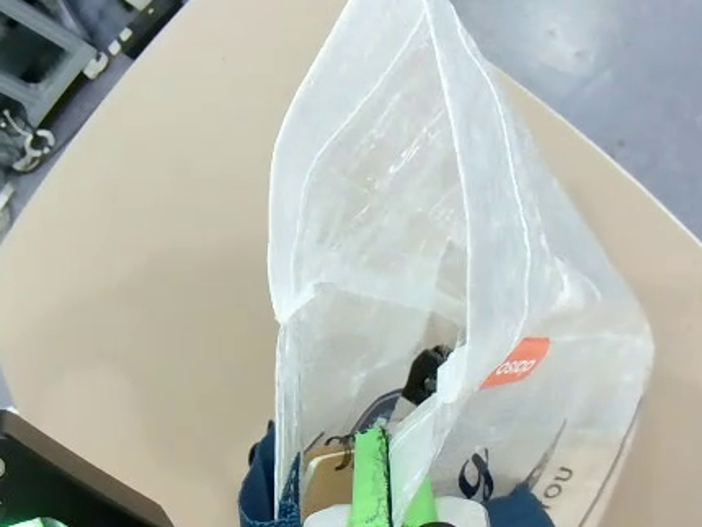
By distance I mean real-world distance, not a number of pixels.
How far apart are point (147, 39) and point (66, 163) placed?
1.653m

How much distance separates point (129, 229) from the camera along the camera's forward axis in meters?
0.584

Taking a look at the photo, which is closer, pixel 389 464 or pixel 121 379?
pixel 389 464

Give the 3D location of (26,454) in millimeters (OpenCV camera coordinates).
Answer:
(-85, 48, 133)

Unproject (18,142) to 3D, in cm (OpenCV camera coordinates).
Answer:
(-132.0, -51.3, 209.1)

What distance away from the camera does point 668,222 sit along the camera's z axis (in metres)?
0.370

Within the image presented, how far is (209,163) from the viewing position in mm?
556

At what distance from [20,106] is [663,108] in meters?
2.243

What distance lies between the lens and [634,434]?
0.344 m

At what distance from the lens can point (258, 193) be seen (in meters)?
0.521

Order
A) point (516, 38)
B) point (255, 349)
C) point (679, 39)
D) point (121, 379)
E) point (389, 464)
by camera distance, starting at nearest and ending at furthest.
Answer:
point (389, 464), point (255, 349), point (121, 379), point (679, 39), point (516, 38)

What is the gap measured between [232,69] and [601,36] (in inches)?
44.78

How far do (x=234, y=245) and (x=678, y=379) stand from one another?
1.226ft

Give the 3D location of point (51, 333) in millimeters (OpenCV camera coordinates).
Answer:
(-335, 73, 602)

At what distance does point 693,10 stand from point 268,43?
1.256 m

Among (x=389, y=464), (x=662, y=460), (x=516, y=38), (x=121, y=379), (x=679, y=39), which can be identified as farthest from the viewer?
(x=516, y=38)

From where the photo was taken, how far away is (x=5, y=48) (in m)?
1.985

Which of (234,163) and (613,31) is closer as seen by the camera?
(234,163)

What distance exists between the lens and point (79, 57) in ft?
6.771

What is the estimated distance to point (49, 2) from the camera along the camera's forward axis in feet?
7.117

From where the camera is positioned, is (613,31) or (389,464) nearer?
(389,464)

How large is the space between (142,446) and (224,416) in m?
0.100

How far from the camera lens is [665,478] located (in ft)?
1.075
